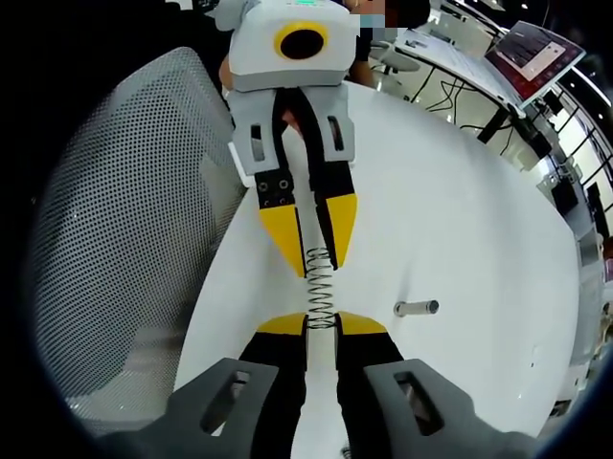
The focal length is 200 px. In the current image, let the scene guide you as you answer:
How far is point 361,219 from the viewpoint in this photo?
0.222m

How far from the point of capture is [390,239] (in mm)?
215

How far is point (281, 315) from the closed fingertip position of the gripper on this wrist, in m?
0.064

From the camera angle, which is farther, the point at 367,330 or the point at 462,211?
the point at 462,211

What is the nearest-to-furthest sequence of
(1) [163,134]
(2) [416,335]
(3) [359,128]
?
1. (1) [163,134]
2. (2) [416,335]
3. (3) [359,128]

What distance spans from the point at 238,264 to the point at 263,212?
0.100 m

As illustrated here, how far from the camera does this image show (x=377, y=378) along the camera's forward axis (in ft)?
0.157

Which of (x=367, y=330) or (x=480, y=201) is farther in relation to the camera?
(x=480, y=201)

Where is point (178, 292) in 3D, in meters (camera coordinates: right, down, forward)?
(-0.152, 0.074, 0.182)

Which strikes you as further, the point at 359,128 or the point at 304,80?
the point at 359,128

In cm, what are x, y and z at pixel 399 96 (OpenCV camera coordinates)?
(90.2, -137.8, 168.4)

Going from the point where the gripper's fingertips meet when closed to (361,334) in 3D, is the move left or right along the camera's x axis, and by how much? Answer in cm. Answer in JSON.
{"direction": "right", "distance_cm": 1.8}

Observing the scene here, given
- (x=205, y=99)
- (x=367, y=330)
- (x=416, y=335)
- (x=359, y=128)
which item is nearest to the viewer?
(x=367, y=330)

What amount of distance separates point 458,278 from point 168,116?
1.179ft

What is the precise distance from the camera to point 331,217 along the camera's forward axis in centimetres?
12.2

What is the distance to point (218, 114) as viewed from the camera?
17.7 cm

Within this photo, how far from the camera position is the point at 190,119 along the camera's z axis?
0.485 ft

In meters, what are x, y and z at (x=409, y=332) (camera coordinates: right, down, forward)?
(0.099, 0.111, 0.174)

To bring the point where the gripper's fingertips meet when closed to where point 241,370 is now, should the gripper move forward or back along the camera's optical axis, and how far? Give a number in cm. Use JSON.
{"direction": "back", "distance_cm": 7.5}

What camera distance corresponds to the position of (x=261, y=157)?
111 mm

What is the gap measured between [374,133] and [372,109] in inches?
2.86

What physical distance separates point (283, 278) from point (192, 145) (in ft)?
0.529

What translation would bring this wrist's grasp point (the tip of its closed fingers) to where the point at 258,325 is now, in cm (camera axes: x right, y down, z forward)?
(-5.7, 3.1, 4.4)

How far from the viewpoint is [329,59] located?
0.276ft

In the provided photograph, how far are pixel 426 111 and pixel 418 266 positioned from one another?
354 mm

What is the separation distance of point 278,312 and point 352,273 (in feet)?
0.269

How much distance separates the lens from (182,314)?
7.57 inches
